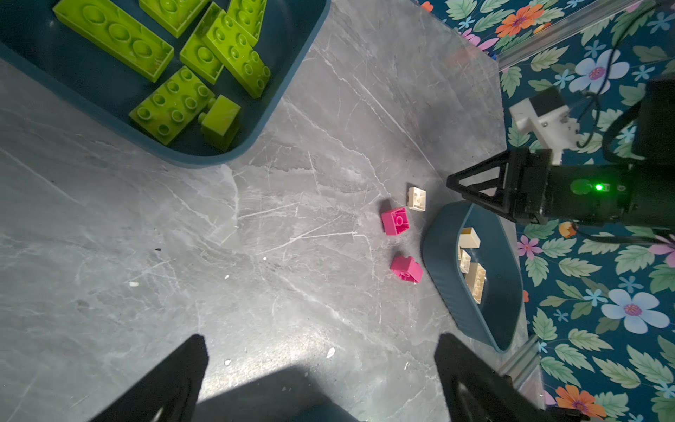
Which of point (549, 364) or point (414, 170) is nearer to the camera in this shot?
point (414, 170)

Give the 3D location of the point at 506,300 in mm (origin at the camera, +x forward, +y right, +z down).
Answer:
(465, 358, 161)

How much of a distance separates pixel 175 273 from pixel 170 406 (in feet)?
0.498

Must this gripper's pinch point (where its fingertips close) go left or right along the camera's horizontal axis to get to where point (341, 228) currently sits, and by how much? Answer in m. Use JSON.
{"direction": "right", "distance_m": 0.021}

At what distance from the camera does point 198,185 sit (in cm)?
21.7

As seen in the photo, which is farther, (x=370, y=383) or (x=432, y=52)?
(x=432, y=52)

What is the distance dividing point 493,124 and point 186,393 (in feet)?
2.526

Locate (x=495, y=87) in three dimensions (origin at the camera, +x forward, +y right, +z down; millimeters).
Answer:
(637, 460, -318)

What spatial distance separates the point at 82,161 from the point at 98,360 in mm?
138

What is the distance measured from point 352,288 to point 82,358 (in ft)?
0.820

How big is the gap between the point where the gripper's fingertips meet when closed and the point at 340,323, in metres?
0.213

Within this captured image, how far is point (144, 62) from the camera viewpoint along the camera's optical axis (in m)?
0.191

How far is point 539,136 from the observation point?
25.1 cm

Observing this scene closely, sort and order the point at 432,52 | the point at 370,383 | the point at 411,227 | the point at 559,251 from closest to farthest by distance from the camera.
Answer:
the point at 370,383 → the point at 411,227 → the point at 432,52 → the point at 559,251

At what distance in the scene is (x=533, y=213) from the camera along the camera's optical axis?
24.7 cm

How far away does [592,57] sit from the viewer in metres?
0.543

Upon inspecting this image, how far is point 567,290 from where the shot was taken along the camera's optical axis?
0.605m

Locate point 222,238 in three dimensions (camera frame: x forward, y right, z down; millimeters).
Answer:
(225, -98, 23)

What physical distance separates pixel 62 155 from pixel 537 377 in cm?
100.3

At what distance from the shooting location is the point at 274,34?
265mm

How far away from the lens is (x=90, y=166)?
0.178 metres

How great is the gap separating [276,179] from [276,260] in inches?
3.25

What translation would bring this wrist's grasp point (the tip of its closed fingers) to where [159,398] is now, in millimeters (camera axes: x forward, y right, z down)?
(-27, -47, -1)

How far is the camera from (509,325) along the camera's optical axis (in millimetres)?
432

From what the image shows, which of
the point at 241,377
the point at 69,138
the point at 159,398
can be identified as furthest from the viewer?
the point at 241,377

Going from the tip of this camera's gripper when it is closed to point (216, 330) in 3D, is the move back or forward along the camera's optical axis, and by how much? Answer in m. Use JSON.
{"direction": "forward", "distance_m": 0.123}

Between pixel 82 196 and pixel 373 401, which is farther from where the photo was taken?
pixel 373 401
